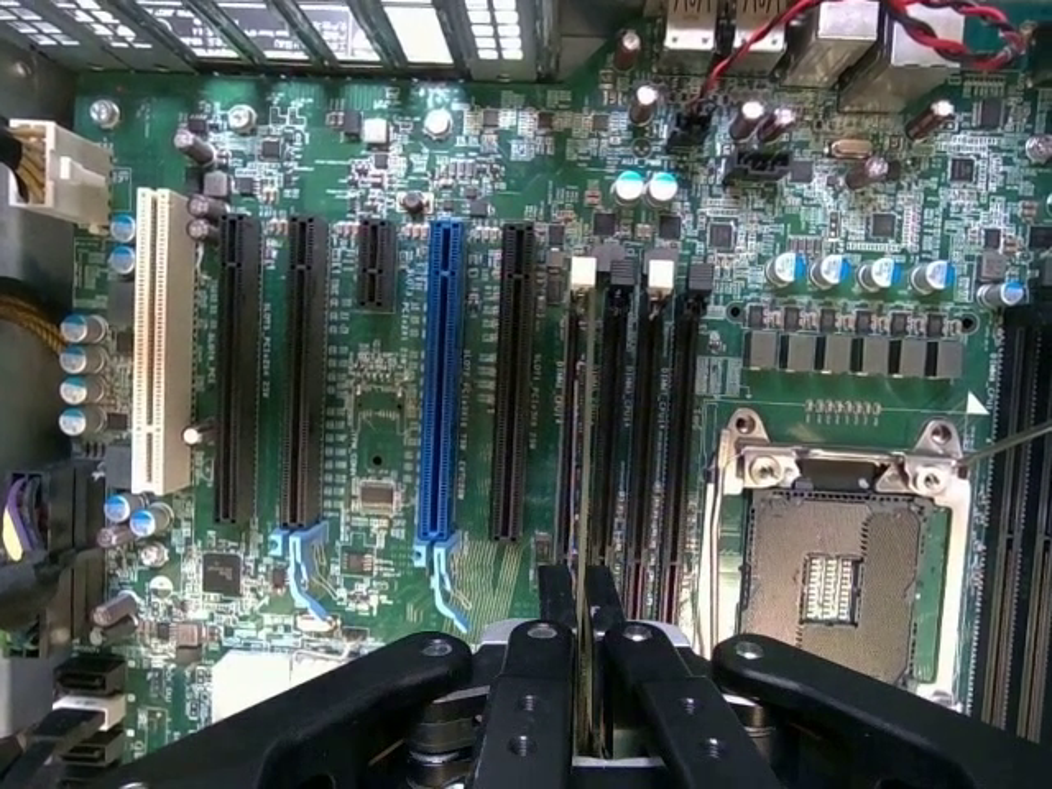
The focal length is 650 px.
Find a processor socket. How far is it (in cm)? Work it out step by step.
Pixel: (837, 576)
Opposite edges: (706, 546), (966, 563)
Size in pixels = √((966 - 706)² + (563 - 546)²) = 261 px
Physical size ≈ 7.6 cm
Depth = focal length × physical size / size in pixels = 650 × 7.6 / 261 = 18.9 cm
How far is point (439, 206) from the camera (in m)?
0.189
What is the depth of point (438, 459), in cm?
18.3
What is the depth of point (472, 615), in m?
0.194
